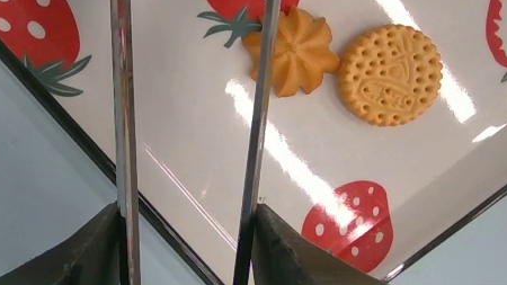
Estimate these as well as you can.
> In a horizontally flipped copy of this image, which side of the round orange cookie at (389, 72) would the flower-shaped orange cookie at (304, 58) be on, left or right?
right
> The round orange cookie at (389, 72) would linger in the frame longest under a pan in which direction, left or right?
right
